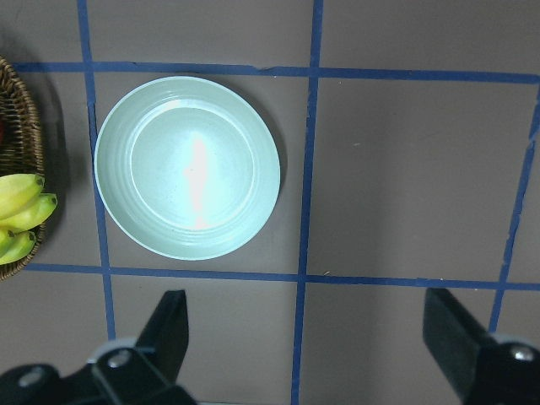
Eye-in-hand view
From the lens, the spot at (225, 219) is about 446 mm away.
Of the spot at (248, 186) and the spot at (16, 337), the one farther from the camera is the spot at (16, 337).
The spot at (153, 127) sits 421 mm from the camera.
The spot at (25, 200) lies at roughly 364 mm from the camera.
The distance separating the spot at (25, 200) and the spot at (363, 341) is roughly 405 mm.
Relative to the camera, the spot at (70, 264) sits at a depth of 477 mm.
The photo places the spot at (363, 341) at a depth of 494 mm.
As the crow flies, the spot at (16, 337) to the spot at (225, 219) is 326 mm.
